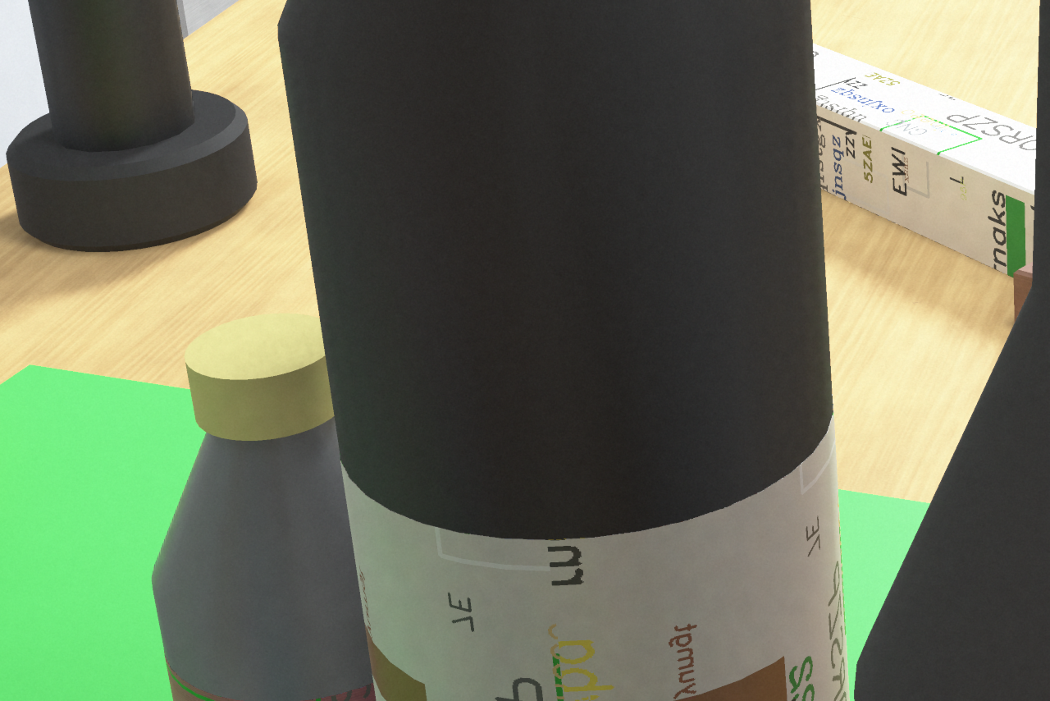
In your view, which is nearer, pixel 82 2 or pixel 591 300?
pixel 591 300

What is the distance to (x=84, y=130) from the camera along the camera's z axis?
96.0 cm

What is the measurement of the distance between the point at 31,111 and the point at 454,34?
3.253 feet

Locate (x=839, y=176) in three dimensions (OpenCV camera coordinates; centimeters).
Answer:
(11.7, -6.5, 93.1)

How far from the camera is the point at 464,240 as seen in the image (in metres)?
0.386

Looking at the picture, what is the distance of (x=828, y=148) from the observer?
36.70 inches

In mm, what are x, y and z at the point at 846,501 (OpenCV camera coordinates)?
(93, 44, 726)

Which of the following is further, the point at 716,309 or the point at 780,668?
the point at 780,668

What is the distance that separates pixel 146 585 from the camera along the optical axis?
0.723 m

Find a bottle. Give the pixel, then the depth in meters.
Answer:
(262, 529), 0.480 meters

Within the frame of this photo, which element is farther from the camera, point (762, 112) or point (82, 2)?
point (82, 2)

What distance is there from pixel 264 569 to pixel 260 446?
0.077ft

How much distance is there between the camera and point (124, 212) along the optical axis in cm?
95.1

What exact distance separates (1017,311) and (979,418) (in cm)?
54.2

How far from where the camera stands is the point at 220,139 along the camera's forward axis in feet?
3.172

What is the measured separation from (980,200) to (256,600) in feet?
1.452

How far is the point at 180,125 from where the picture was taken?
3.189 feet

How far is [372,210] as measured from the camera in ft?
1.291
